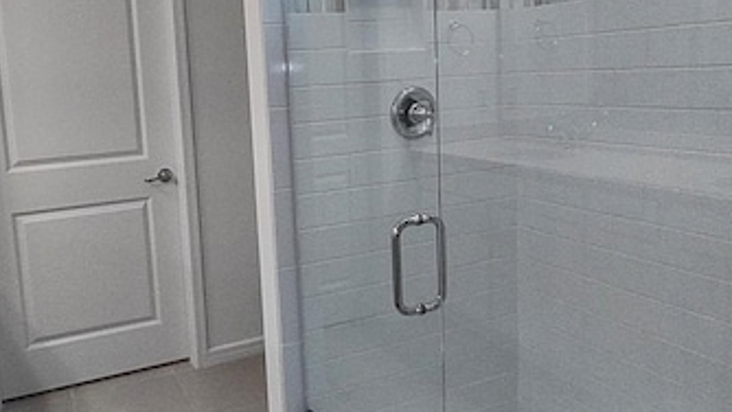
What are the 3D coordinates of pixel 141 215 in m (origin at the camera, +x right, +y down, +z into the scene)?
(-0.97, 0.04, 2.51)

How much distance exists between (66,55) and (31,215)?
2.15 ft

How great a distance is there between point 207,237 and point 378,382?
1.05 meters

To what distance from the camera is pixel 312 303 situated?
6.15ft

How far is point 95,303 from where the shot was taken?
2484 mm

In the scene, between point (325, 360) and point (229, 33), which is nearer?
point (325, 360)

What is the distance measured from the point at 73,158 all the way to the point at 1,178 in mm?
279

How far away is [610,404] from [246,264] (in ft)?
4.87

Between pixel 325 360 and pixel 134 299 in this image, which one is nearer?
pixel 325 360

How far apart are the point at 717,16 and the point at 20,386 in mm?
2680

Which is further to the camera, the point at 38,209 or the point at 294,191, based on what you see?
the point at 38,209

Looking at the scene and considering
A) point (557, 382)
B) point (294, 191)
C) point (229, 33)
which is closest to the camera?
point (294, 191)

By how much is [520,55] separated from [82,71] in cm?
164

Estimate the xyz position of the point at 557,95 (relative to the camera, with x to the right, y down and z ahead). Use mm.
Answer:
(579, -350, 1981)

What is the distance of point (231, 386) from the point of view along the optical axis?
2.57m

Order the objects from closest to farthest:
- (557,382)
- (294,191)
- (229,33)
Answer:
(294,191) < (557,382) < (229,33)

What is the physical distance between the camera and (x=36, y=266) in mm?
2331

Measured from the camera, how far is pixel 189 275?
8.54 ft

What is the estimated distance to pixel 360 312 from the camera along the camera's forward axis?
194cm

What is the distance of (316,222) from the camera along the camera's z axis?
6.05 ft

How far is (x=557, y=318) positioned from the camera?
2.09m

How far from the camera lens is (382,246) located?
193 cm

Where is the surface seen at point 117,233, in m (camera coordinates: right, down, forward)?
(-1.06, 0.12, 2.47)
